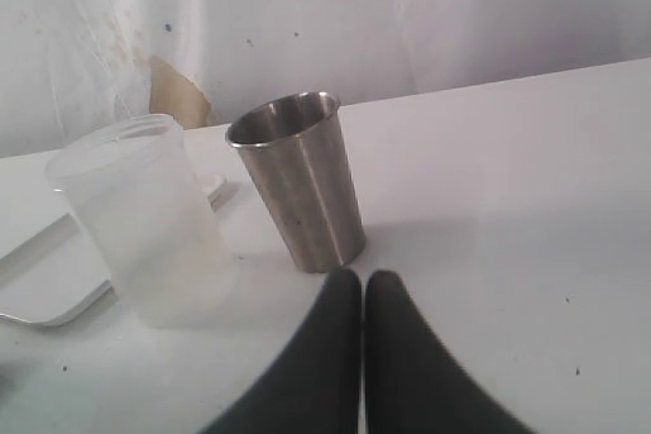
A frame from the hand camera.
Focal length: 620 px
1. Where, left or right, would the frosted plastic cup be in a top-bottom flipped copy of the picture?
Left.
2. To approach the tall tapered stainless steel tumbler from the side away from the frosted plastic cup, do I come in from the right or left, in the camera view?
Right.
